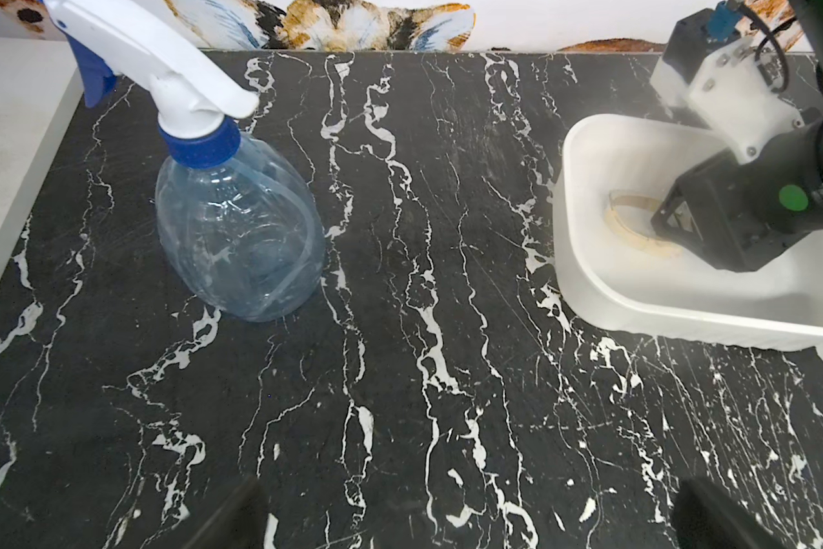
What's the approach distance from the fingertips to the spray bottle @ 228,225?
roughly 5.5 in

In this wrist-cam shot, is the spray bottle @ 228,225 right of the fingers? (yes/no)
no

